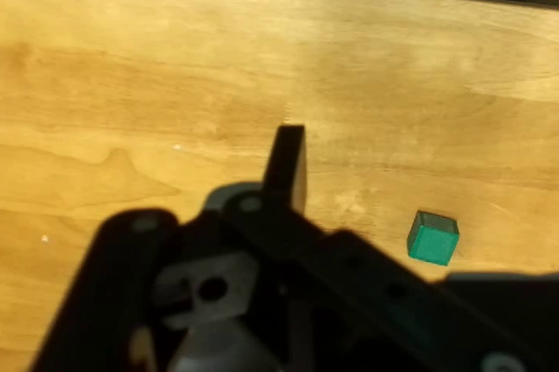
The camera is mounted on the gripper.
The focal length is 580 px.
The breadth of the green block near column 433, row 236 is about 3.9cm.
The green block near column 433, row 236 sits 47.7cm from the camera.
